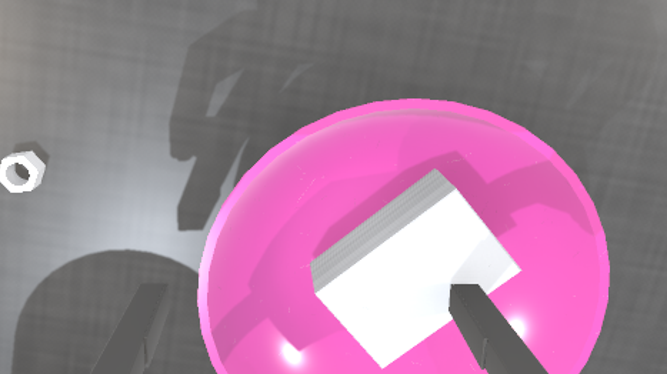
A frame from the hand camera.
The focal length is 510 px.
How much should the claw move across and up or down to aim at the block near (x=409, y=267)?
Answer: 3.2 cm right; 1.0 cm up.
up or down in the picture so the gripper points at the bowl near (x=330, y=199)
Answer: Up.
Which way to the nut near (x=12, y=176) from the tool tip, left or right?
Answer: Left.
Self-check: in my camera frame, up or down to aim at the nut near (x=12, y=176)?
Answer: Up.
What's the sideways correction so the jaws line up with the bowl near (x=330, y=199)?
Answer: 0.9 cm right.
